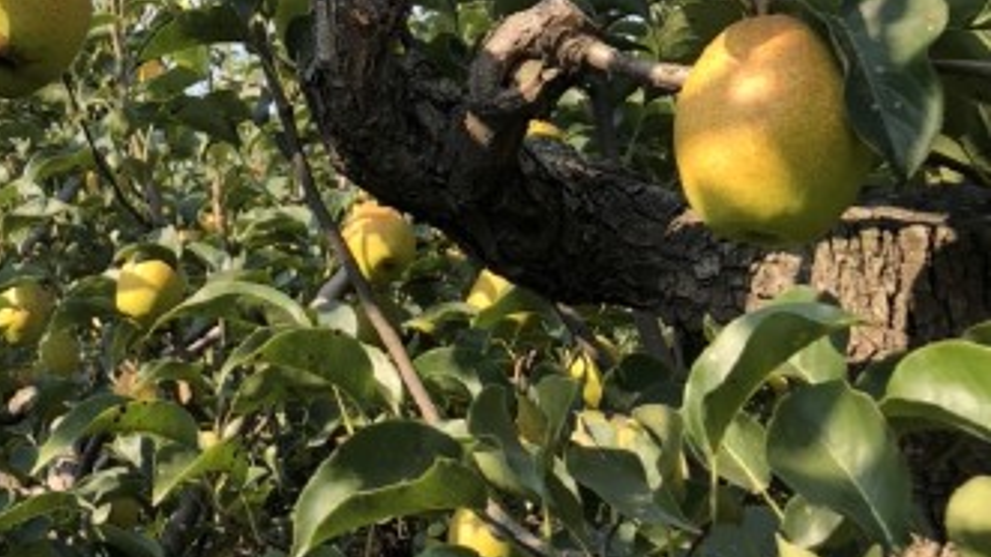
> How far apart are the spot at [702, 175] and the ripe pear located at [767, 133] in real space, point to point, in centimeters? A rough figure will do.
They're about 4 cm apart.
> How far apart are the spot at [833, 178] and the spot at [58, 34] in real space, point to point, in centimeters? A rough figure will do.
They're about 32 cm apart.
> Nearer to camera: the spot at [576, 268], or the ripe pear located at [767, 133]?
Pretty sure it's the ripe pear located at [767, 133].
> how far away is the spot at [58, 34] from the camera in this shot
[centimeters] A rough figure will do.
It's about 105 cm away.
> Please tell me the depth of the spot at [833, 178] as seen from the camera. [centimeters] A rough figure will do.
Depth: 93 cm.
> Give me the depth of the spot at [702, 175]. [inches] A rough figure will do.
Its depth is about 38 in.
